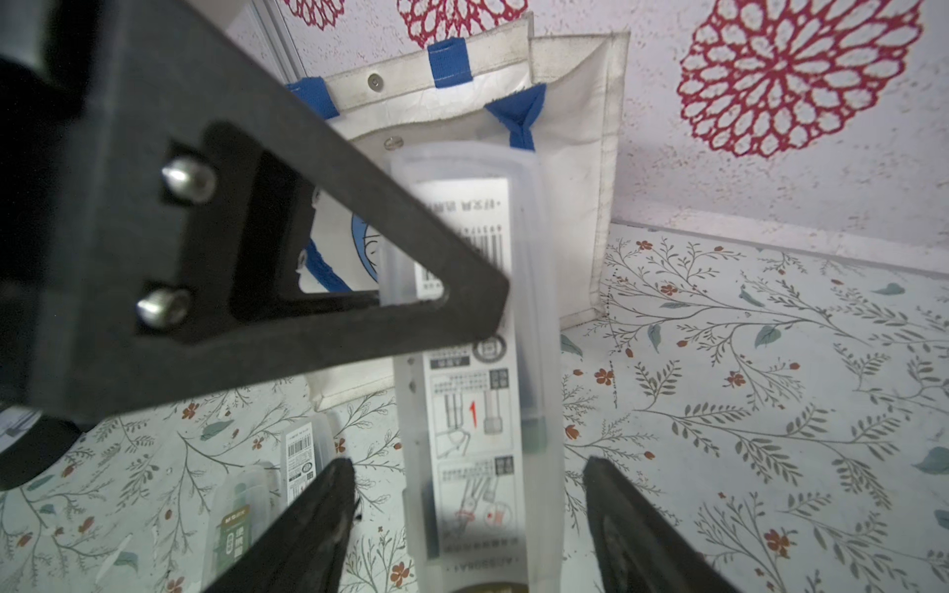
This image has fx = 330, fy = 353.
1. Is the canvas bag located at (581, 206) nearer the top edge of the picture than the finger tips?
Yes.
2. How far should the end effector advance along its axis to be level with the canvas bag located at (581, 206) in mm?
225 mm more.
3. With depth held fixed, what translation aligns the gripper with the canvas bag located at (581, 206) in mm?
Shift 93 mm right and 21 mm up.
